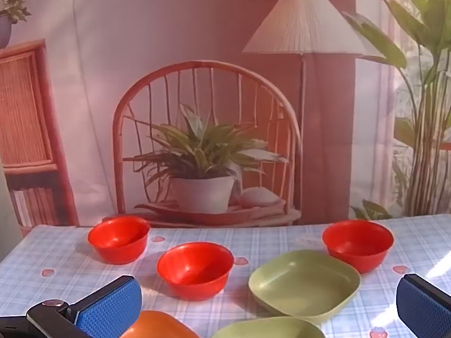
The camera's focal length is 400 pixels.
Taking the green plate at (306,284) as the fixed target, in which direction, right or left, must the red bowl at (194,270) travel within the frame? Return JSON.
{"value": "right"}
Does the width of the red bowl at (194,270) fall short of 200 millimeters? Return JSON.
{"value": true}
